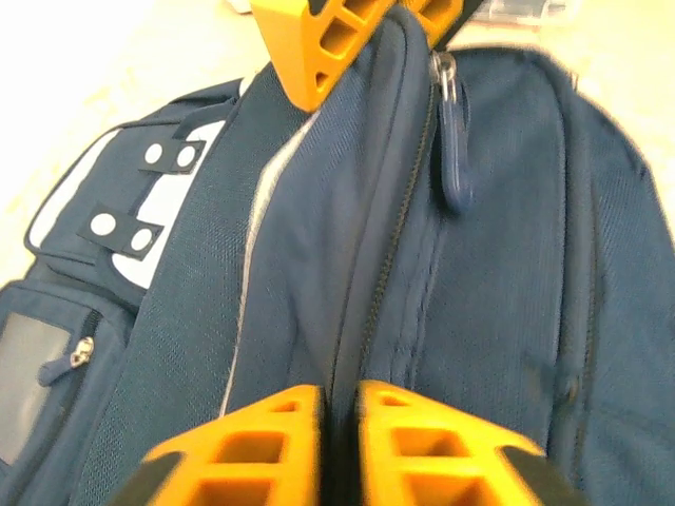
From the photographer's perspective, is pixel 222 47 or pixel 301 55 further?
pixel 222 47

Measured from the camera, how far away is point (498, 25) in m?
0.367

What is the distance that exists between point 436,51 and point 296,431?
0.130 metres

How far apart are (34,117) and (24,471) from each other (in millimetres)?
493

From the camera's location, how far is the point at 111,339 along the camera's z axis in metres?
0.224

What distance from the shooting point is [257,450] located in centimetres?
7.3

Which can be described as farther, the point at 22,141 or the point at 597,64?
the point at 22,141

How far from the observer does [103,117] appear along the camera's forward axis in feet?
1.674

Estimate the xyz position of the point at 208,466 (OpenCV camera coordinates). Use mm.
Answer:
(-19, 32, 61)

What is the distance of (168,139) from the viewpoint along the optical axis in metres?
0.279

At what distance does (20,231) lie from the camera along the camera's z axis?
17.74 inches

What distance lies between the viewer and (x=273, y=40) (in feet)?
0.437

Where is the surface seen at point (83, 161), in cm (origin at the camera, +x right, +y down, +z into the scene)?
(-19.9, -7.1, 32.5)

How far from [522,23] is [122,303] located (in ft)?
1.275

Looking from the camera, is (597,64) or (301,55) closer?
(301,55)

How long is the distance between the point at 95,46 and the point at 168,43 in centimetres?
13.4

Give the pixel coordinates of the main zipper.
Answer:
[404, 209]

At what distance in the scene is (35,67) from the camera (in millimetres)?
529
